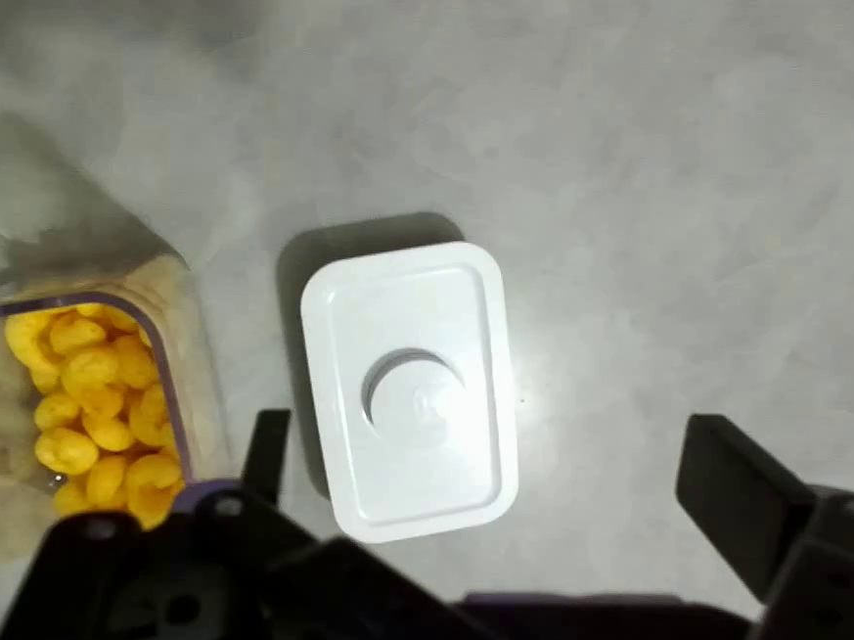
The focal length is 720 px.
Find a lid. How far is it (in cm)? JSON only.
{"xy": [418, 479], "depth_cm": 42.7}
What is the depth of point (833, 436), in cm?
45.0
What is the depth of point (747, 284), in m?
0.411
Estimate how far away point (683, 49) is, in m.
0.370
